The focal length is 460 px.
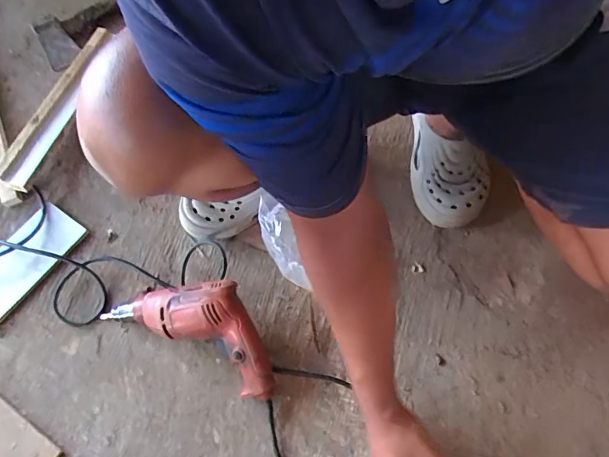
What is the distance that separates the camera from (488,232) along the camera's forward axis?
30.57 inches

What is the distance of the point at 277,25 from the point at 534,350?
2.063ft

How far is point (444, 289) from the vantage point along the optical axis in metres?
0.732

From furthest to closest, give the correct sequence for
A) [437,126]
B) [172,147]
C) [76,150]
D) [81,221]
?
[76,150]
[81,221]
[437,126]
[172,147]

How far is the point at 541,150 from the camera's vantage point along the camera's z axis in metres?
0.503

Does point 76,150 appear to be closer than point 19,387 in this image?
No

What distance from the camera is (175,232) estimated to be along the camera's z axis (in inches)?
31.31

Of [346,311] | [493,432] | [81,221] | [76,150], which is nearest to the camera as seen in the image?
[346,311]

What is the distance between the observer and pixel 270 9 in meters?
0.258

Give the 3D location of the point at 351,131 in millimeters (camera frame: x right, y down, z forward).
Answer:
(40, -83, 399)

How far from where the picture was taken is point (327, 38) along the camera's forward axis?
0.912 feet

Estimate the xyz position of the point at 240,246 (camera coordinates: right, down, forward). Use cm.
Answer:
(-10.7, 3.0, 77.7)

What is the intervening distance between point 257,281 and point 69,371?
31.3 centimetres

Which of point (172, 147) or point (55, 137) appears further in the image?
point (55, 137)

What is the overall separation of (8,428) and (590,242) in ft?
2.657

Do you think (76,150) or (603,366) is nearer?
(603,366)

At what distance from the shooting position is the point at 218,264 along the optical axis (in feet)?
2.519

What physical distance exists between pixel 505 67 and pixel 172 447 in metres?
0.626

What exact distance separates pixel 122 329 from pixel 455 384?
1.678 feet

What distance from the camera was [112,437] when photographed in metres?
0.659

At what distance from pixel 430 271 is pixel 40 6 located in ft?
3.167

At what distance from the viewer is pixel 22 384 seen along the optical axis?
70.8 centimetres

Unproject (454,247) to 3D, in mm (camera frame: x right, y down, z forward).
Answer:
(248, 31, 767)
